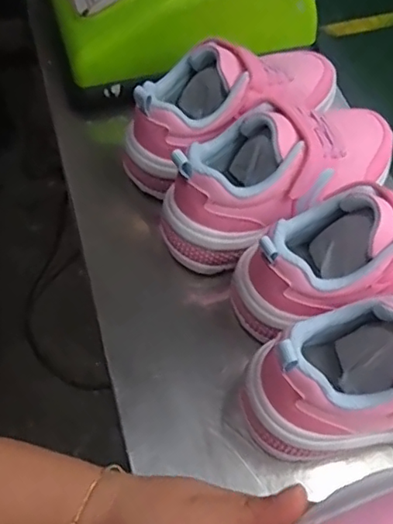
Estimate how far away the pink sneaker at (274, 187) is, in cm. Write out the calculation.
Opposite edges: (160, 233), (384, 118)
True size across the view ≈ 18.5 cm
Size in pixels = sqrt((384 - 160)^2 + (233 - 118)^2) = 252 px
Focal length ≈ 560 px
Distance from the camera = focal length * true size / size in pixels = 560 * 18.5 / 252 = 41.1 cm
